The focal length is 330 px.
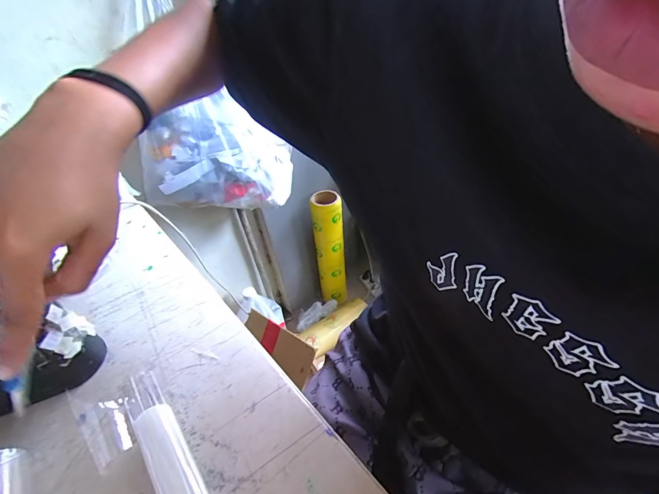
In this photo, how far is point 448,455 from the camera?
1.186ft

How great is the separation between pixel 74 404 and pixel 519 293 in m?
0.384

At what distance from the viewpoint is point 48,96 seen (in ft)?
0.680

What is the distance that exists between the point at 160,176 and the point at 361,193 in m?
0.553

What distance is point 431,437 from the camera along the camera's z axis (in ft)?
1.226

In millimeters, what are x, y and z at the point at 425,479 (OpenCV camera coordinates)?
(103, 250, 357)

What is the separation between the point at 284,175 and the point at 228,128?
172 mm

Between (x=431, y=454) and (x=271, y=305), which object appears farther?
(x=271, y=305)

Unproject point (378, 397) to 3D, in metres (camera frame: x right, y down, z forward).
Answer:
(0.061, 0.188, 0.414)

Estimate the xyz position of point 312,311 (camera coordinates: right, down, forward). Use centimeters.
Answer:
(-6.2, 23.1, 119.3)

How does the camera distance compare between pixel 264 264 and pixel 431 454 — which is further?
pixel 264 264

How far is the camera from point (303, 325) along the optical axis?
1.168 meters

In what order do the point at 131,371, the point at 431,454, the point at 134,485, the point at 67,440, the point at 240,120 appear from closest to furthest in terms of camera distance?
the point at 134,485 → the point at 67,440 → the point at 131,371 → the point at 431,454 → the point at 240,120

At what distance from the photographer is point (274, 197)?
0.798m

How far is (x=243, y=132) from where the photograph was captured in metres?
0.708

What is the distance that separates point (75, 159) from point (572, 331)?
0.299 m

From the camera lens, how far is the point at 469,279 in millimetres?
221

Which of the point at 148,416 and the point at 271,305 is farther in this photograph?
the point at 271,305

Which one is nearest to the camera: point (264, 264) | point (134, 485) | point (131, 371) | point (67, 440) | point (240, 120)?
point (134, 485)

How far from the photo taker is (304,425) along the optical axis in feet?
0.913

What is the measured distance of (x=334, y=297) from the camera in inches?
49.18

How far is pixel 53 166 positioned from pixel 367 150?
0.739 feet

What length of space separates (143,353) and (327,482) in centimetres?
22.7
